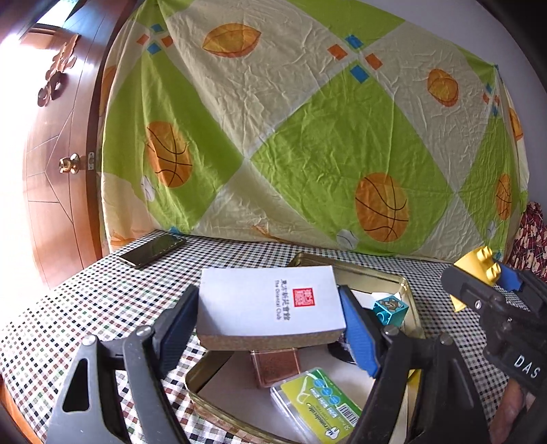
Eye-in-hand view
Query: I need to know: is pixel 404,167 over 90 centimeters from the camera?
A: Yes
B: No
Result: B
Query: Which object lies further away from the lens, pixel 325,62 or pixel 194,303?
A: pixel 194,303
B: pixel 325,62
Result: B
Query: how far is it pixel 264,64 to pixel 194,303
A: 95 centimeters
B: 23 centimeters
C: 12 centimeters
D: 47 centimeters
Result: D
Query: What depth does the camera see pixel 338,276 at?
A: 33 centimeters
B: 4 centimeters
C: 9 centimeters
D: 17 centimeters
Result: A
